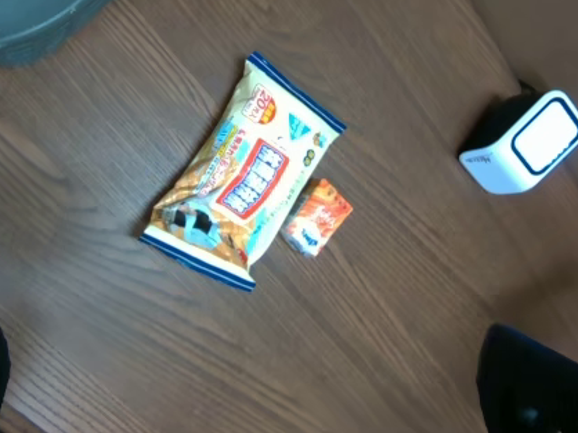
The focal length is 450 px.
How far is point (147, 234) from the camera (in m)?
0.42
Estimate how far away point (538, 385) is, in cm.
7.4
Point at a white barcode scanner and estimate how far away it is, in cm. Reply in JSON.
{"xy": [527, 134], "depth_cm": 55.0}
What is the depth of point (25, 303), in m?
0.41
